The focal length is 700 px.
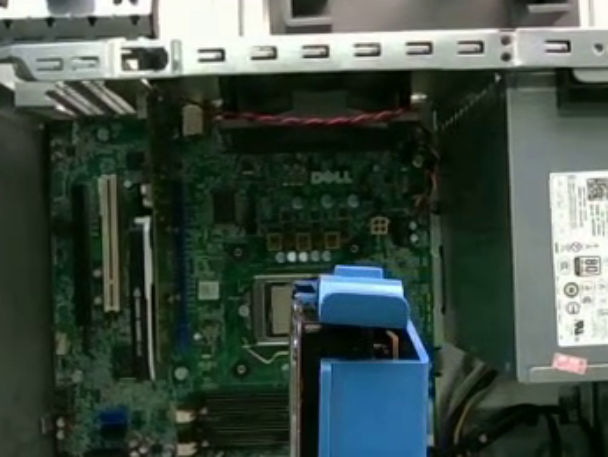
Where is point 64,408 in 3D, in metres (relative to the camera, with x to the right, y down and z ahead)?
(-0.152, 0.114, 0.437)

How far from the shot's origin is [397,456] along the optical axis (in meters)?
0.123

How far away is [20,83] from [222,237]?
15.7 cm

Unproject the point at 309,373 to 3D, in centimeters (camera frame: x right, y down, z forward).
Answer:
(0.1, 2.7, 13.1)

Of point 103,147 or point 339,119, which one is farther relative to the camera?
point 103,147

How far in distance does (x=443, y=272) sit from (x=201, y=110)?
18.5 cm

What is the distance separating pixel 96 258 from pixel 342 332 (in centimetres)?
33.9

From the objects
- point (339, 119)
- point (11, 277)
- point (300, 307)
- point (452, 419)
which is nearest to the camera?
point (300, 307)

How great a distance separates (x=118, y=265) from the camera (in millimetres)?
436

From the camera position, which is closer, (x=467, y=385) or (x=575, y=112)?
(x=575, y=112)

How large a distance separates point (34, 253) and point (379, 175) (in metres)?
0.220

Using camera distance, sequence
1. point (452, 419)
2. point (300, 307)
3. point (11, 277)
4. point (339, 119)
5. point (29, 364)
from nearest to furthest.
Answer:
point (300, 307)
point (339, 119)
point (11, 277)
point (29, 364)
point (452, 419)

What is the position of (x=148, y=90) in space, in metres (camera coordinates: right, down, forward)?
(-0.083, -0.074, 0.376)

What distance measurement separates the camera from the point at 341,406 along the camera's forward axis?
0.123 metres

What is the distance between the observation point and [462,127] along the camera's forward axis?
394 mm

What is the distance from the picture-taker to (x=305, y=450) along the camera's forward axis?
132 mm

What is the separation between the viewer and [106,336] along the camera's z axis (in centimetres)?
44.3

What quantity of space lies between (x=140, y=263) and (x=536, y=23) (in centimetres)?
28.5

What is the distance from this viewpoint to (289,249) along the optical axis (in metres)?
0.447

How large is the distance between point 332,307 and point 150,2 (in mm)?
252

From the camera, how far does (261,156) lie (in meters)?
0.450

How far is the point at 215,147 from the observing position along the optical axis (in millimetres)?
450

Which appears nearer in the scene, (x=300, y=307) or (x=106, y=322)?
(x=300, y=307)
